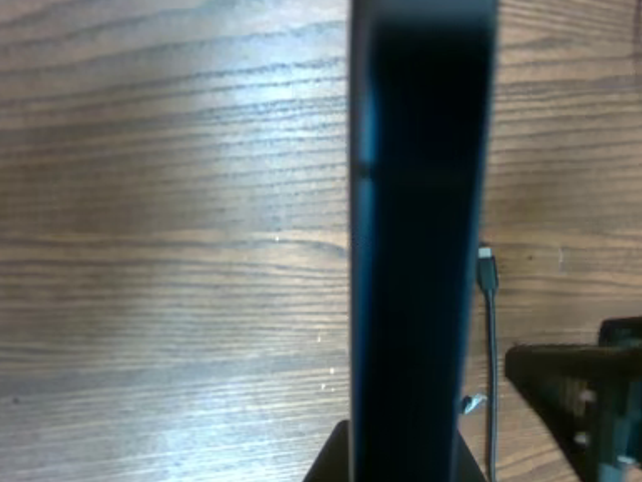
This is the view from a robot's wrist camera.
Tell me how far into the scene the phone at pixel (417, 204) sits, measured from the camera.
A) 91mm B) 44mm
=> B
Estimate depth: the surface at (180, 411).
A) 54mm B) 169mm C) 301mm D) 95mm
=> C
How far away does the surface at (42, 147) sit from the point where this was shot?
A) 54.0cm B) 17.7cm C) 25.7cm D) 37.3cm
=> C
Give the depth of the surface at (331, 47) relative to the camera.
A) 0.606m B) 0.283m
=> B
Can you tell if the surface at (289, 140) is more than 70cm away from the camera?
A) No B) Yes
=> A
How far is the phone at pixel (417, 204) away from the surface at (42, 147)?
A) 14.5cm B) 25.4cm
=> B
